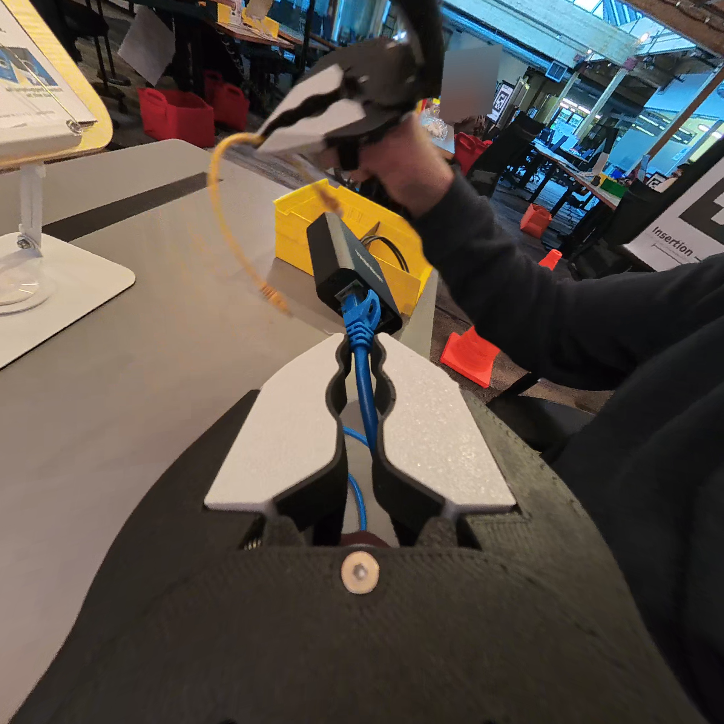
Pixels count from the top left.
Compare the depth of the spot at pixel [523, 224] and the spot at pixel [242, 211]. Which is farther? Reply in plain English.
For the spot at pixel [523, 224] versus the spot at pixel [242, 211], the deeper object is the spot at pixel [523, 224].
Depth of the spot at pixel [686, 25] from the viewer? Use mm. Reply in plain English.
In camera coordinates, the spot at pixel [686, 25] has a depth of 4503 millimeters.
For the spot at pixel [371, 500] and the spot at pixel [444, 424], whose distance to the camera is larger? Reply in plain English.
Between the spot at pixel [371, 500] and the spot at pixel [444, 424], the one lying at greater depth is the spot at pixel [371, 500].
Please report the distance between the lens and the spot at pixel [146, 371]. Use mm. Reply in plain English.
The spot at pixel [146, 371] has a depth from the camera of 352 millimeters.
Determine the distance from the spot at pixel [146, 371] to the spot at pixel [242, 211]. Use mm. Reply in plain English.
As the crow flies, the spot at pixel [146, 371] to the spot at pixel [242, 211] is 453 millimeters.
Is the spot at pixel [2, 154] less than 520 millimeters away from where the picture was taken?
yes
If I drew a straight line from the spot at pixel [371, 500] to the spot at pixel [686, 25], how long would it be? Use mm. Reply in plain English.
distance from the spot at pixel [371, 500] to the spot at pixel [686, 25] is roughly 8182 millimeters
